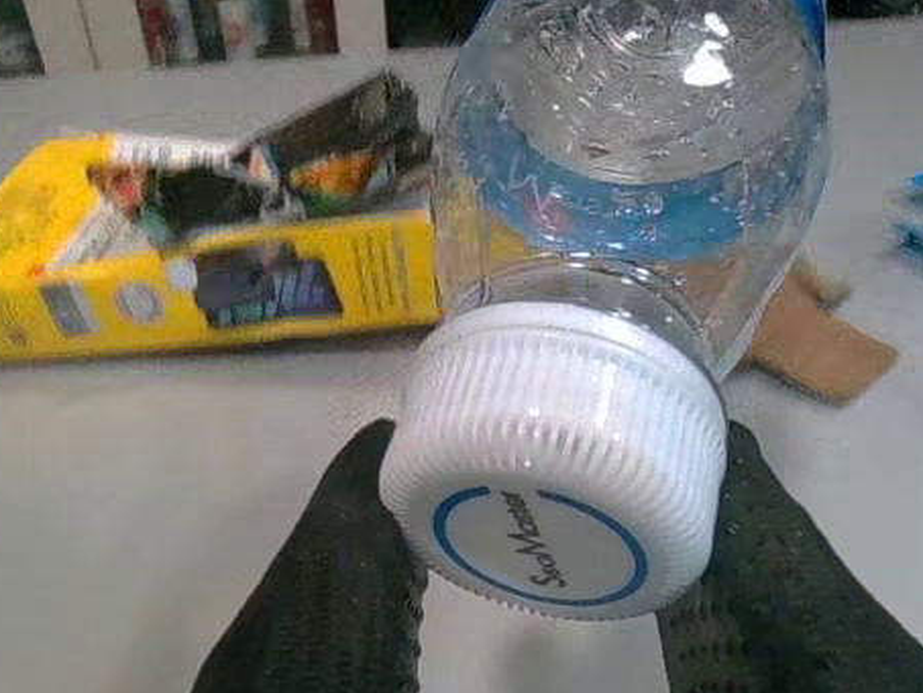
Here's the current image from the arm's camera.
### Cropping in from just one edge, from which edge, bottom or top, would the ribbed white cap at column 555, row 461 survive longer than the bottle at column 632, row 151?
top

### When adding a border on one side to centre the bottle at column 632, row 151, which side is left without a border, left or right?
left

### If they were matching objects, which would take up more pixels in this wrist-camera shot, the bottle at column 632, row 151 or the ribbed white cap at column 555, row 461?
the ribbed white cap

